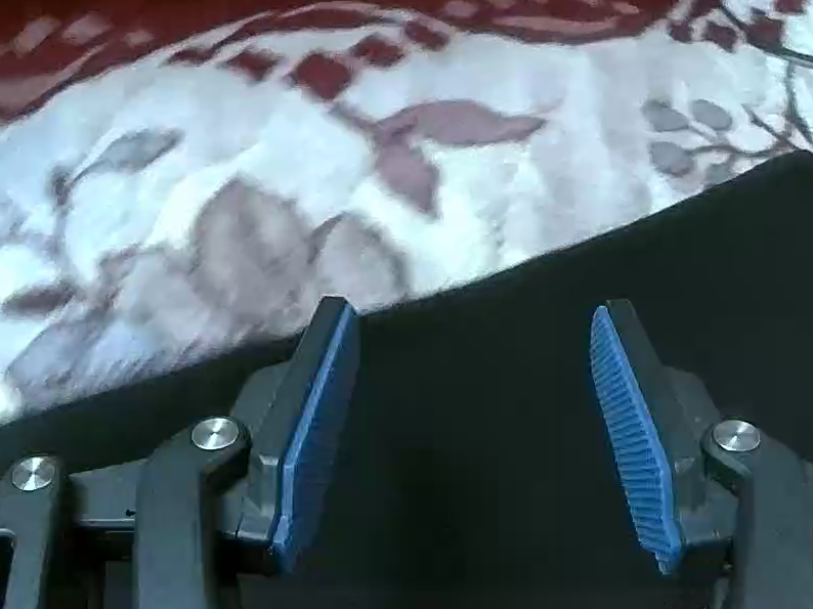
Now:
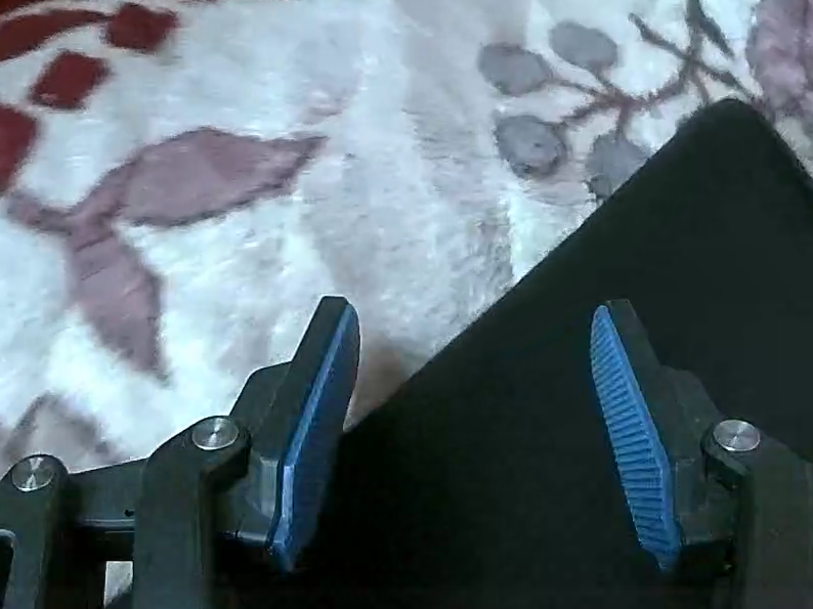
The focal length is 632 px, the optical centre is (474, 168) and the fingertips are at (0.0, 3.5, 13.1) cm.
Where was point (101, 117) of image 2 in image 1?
[399, 78]
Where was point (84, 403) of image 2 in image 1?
[377, 221]
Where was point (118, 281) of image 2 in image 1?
[409, 164]
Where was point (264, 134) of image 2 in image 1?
[509, 111]
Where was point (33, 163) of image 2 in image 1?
[352, 90]
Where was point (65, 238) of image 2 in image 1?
[372, 134]
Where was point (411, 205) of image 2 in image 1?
[595, 167]
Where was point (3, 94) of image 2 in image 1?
[327, 48]
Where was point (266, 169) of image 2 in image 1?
[510, 128]
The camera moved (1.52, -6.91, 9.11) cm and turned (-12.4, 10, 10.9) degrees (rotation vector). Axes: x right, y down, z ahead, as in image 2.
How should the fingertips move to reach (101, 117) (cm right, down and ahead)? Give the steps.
Same point in image 1: (399, 78)
Lens distortion: noticeable, but triangulation still works here
Without the rotation = (399, 78) rotated by (12.4, -10, -10.9) degrees = (245, -46)
Shift in y = -46 - 117 = -163 px
Pixels from centre = -46 - 168 = -214 px
Depth = (focal length * move down - pixels from centre * move ahead) / shift = (632 * (-6.91) - (-214) * 9.11) / (-163) = (-4367.12 - (-1949.54)) / (-163) = -2417.58 / (-163) = 14.8 cm
Right of the camera ~ -10.0 cm
Down from the camera ~ -1.4 cm
From the fingertips = (right, down, depth) - fingertips = (-10.0, -1.4, 14.8) - (0.0, 3.5, 13.1) = (-10.0, -4.9, 1.7) cm
Between the fingers? no
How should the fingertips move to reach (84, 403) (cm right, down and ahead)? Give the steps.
Same point in image 1: (377, 221)
Lens distortion: too large to triangulate
Depth by eye ~ 11.1 cm
Right of the camera ~ -8.5 cm
Down from the camera ~ 5.1 cm
From the fingertips = (right, down, depth) - fingertips = (-8.5, 5.1, 11.1) - (0.0, 3.5, 13.1) = (-8.5, 1.6, -2.0) cm
Between the fingers? no
